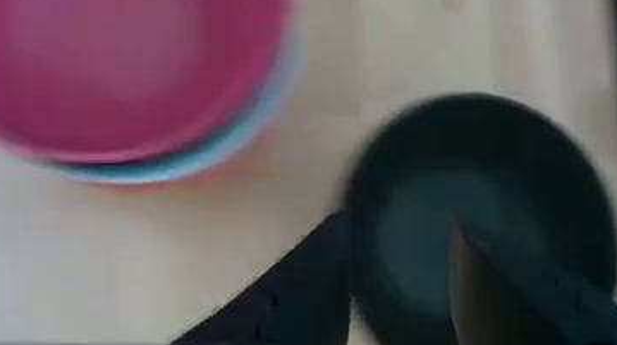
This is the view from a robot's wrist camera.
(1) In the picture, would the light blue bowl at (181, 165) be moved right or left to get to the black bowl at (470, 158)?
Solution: right
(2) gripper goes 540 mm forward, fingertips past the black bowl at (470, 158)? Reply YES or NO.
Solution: YES
